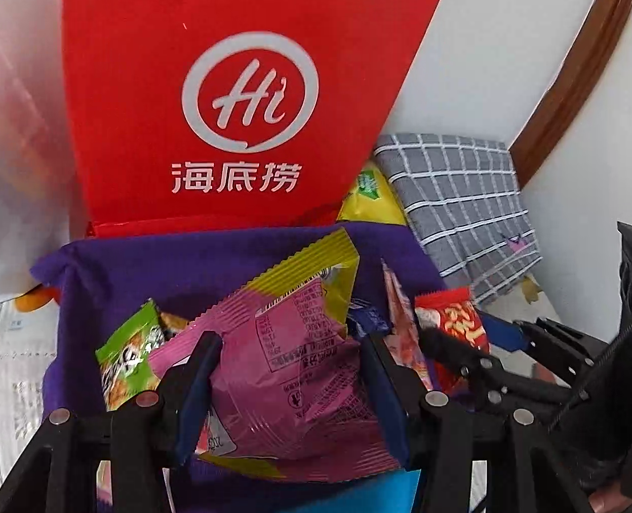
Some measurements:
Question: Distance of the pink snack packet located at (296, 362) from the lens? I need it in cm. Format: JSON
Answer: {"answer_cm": 9.8}

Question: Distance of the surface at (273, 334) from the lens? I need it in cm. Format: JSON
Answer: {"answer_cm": 10.2}

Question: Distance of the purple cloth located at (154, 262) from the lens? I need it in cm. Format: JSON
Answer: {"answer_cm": 22.3}

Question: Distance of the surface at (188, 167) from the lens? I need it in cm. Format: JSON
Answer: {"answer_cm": 19.0}

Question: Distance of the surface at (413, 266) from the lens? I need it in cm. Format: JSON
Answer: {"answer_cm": 30.6}

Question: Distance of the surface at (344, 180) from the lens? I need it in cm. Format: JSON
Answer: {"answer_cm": 26.0}

